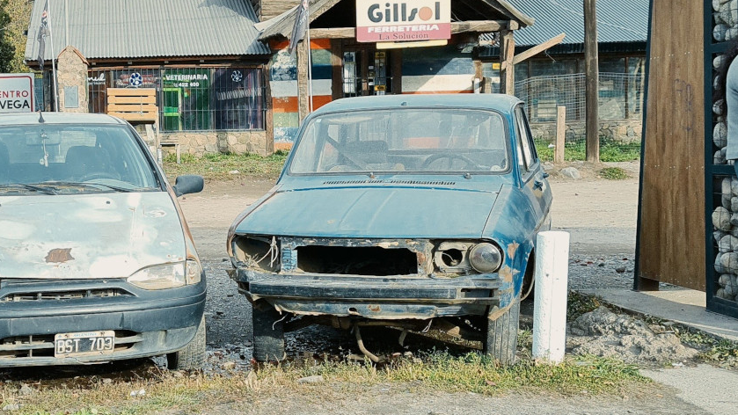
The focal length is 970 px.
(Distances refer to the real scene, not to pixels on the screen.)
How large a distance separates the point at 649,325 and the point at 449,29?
1647 cm

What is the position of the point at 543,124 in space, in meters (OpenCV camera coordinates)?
(4.87, -2.33, 27.14)

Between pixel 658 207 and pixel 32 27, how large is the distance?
69.0 feet

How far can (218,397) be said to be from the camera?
5106mm

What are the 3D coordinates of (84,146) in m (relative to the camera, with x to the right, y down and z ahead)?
(-2.03, -0.44, 6.85)

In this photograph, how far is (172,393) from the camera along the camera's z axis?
206 inches

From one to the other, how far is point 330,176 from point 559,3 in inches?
951

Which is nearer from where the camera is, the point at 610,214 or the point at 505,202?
the point at 505,202

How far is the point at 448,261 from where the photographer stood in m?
5.55

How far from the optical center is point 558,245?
18.2 ft

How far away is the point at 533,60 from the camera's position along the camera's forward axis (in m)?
27.0

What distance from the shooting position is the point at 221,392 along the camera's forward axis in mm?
5203

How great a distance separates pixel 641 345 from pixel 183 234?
2980 millimetres

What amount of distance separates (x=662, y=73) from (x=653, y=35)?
0.38 metres

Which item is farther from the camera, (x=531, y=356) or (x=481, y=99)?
(x=481, y=99)

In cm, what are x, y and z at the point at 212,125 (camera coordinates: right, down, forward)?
(-409, -215, 2518)

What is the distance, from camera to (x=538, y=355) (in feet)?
18.6

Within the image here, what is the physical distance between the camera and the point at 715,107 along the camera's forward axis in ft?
22.7

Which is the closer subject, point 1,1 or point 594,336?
point 594,336

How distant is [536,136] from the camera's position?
27.0 metres

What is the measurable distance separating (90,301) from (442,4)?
1837 cm

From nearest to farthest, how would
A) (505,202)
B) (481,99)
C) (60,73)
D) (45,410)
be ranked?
(45,410)
(505,202)
(481,99)
(60,73)

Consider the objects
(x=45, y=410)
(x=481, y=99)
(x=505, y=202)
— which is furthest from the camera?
(x=481, y=99)
